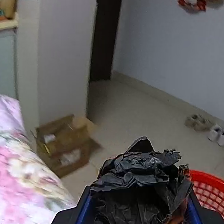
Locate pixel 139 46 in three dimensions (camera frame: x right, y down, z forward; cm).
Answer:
(27.7, -68.8, 228.9)

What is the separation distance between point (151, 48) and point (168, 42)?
0.208 m

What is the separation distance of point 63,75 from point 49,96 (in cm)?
12.7

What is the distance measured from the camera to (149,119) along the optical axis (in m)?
1.857

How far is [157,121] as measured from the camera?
1845 mm

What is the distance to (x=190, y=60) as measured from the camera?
1.924 m

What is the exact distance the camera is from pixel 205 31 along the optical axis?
1.739 m

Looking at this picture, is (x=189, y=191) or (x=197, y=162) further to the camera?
(x=197, y=162)

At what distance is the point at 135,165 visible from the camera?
0.339ft

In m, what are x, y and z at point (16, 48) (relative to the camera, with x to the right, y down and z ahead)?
(-0.527, -0.354, 1.124)

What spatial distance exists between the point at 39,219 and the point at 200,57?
1.934 metres

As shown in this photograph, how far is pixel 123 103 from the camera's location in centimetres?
207.4

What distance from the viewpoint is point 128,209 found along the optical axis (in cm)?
10.1

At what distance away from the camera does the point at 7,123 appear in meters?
0.380

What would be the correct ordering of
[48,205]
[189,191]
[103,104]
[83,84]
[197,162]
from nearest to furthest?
[189,191] → [48,205] → [83,84] → [197,162] → [103,104]

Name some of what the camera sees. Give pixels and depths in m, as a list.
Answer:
- cardboard box (63,142): 1.110 m
- crumpled black plastic wad (138,205): 0.100 m

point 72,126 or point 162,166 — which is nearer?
point 162,166

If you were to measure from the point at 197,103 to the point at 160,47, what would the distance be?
0.653 meters
